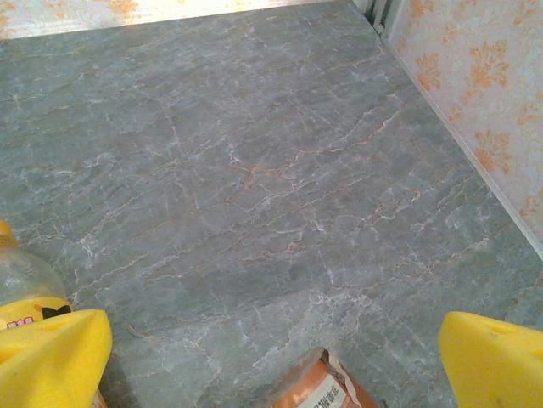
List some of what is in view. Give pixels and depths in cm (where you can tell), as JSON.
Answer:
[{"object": "brown-labelled bottle", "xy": [318, 387], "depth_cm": 16.0}, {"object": "clear bottle", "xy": [25, 285]}]

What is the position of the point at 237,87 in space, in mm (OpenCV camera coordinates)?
(-42, -125, 364)

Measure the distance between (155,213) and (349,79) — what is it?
258 millimetres

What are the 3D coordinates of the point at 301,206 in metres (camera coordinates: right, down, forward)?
(0.023, 0.005, 0.287)

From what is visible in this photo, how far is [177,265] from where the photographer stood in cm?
25.6

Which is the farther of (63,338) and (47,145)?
(47,145)

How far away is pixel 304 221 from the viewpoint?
11.02 inches

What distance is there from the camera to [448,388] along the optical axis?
218 mm

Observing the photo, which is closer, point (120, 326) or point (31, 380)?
point (31, 380)

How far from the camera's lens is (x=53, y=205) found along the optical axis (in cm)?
27.9

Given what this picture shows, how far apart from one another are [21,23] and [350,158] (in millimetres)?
411

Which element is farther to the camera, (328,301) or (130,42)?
(130,42)

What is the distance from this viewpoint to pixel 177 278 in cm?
25.1

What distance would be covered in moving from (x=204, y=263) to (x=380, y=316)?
0.452 feet

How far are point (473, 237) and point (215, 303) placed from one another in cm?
21.8

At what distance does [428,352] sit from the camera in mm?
230

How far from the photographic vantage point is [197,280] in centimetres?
25.0

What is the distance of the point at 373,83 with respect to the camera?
37.4 centimetres
